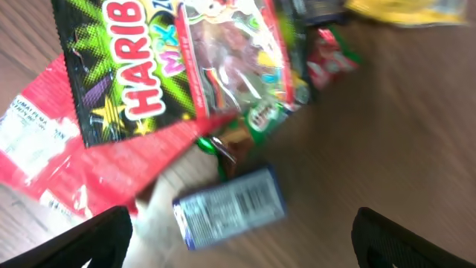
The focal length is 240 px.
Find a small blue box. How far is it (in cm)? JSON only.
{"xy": [231, 216], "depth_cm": 17.2}
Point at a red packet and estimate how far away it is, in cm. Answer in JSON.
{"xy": [44, 149], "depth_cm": 13.5}
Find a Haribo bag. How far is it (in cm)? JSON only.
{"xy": [178, 60], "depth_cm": 15.4}
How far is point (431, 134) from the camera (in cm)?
21.3
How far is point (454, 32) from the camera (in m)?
0.213
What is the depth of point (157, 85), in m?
0.151
